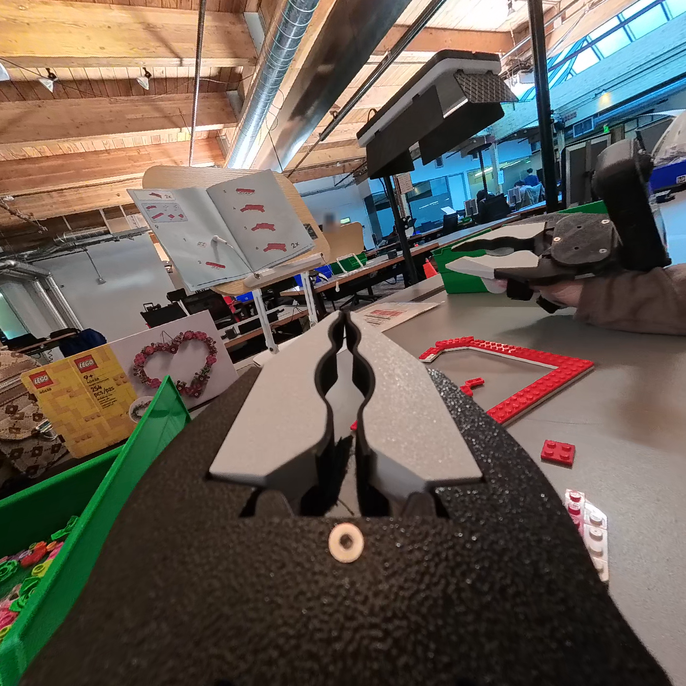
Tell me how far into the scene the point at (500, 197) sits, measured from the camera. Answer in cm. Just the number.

452.8

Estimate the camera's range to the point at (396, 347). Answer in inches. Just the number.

4.2

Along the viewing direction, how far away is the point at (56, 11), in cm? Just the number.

228.0

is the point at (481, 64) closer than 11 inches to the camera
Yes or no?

No

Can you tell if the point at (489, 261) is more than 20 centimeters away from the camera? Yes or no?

Yes

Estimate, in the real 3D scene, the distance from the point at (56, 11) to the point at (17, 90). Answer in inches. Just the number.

49.1

